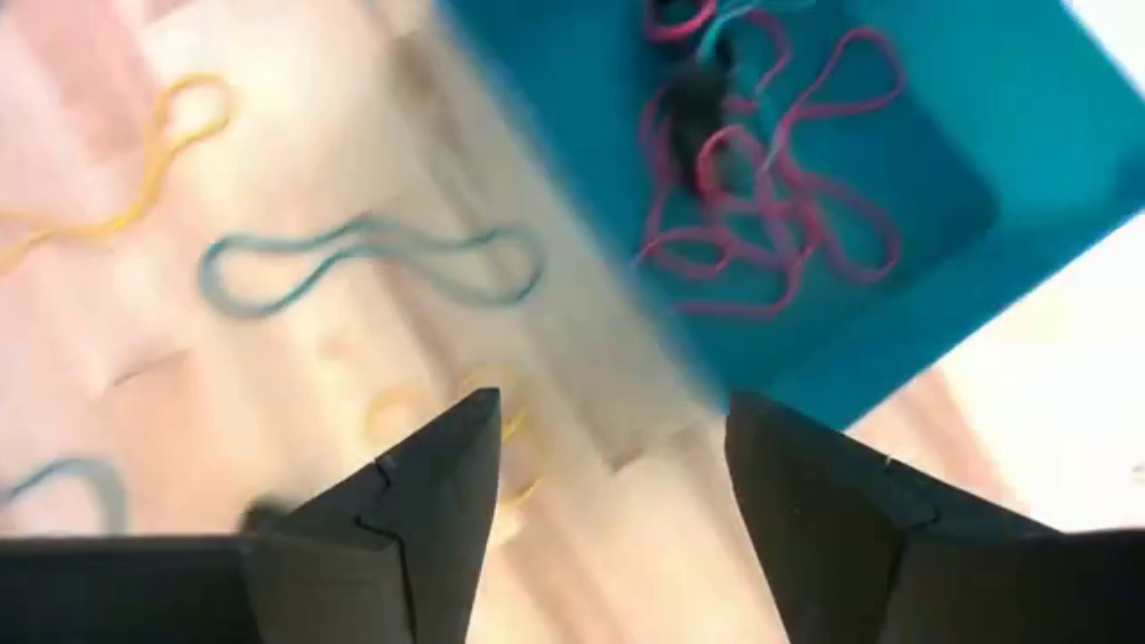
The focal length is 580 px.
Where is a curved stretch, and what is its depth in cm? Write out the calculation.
Position in the image: (390, 240)
Opposite edges: (198, 270), (542, 255)
Apparent span = √((542 − 198)² + (270 − 255)²) = 344 px
True span ≈ 15.3 cm
Distance = focal length × true span / apparent span = 580 × 15.3 / 344 = 25.8 cm
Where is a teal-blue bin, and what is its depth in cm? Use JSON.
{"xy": [995, 160], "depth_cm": 25.8}
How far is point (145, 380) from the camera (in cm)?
25.0
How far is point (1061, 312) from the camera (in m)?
0.261
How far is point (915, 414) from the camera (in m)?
0.255
